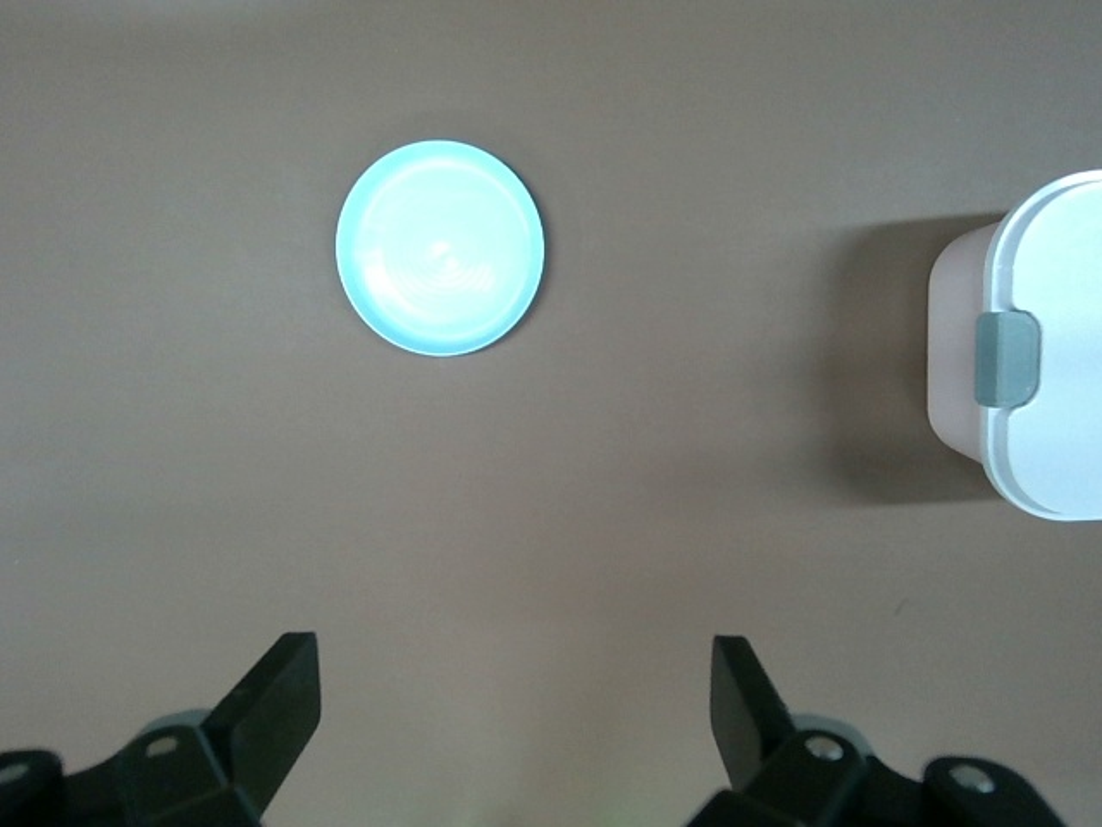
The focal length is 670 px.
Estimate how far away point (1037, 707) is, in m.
0.650
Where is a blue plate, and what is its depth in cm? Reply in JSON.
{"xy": [438, 228], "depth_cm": 59.7}
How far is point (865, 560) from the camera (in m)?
0.634
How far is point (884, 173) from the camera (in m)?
0.578
